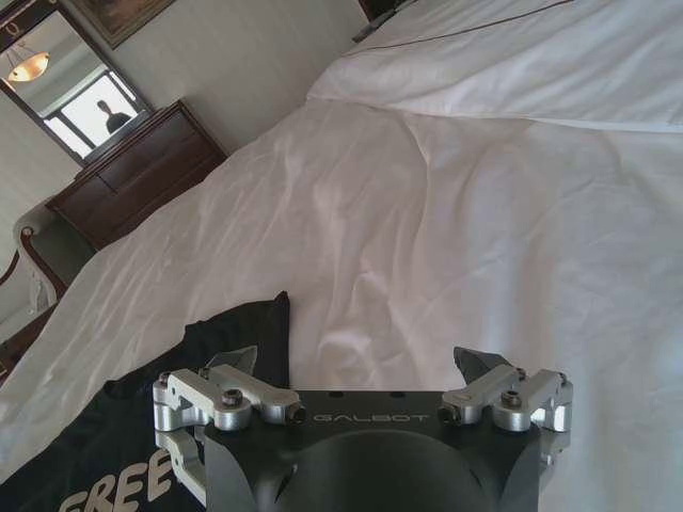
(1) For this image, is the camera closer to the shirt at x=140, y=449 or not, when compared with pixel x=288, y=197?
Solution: yep
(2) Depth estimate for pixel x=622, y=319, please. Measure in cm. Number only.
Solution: 29.4
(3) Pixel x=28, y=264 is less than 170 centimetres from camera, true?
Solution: nope
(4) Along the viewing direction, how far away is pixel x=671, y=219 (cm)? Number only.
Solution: 32.9
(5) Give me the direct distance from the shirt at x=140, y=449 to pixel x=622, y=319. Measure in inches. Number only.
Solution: 20.2
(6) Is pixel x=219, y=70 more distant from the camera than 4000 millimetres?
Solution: nope
